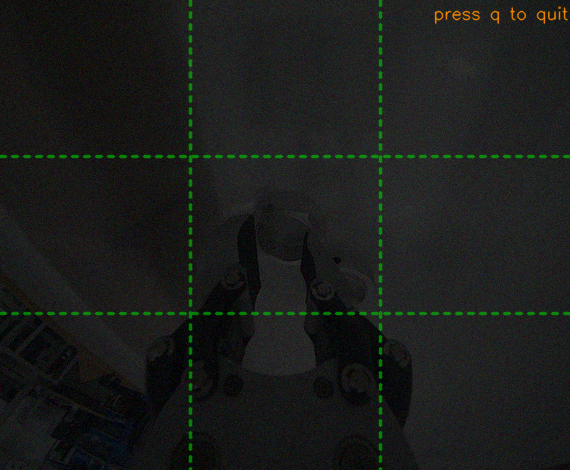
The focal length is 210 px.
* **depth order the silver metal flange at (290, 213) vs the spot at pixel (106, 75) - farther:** the silver metal flange at (290, 213)
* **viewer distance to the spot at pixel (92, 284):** 7 centimetres
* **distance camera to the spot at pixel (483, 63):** 8 centimetres
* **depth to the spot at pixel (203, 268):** 10 centimetres
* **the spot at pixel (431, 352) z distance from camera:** 20 centimetres
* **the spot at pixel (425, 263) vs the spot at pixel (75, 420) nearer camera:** the spot at pixel (425, 263)
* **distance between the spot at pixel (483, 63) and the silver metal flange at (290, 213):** 11 centimetres
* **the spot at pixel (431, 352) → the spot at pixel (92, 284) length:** 27 centimetres
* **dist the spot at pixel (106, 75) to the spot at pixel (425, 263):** 19 centimetres
